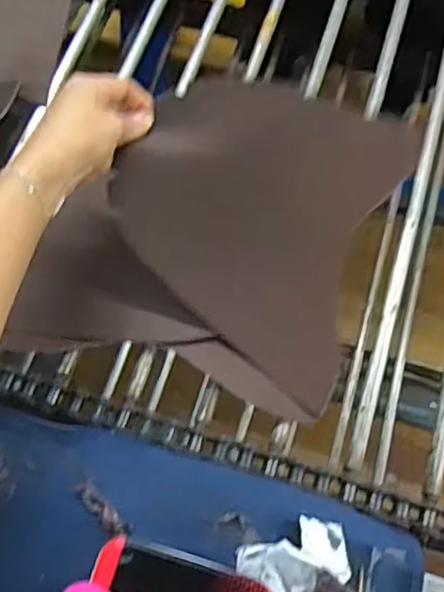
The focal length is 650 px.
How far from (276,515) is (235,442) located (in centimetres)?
6.5

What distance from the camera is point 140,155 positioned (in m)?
0.520

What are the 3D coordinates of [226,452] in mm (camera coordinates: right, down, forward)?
(2, 117, 478)

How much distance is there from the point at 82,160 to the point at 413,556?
0.347 m

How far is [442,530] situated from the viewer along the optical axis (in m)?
0.471

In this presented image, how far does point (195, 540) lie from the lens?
0.414m

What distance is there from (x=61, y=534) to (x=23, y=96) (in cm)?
40.6

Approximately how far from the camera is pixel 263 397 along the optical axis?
1.655 feet

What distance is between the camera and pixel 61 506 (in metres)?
0.414

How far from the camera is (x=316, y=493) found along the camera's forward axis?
0.468 meters

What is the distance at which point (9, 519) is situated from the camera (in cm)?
40.4

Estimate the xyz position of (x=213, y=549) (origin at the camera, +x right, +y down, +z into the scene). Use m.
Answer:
(-0.006, 0.165, 0.411)

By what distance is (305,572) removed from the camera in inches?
14.87

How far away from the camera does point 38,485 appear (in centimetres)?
42.0

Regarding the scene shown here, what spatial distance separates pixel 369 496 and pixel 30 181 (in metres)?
0.320

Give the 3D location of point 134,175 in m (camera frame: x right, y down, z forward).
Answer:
(-0.070, -0.091, 0.518)
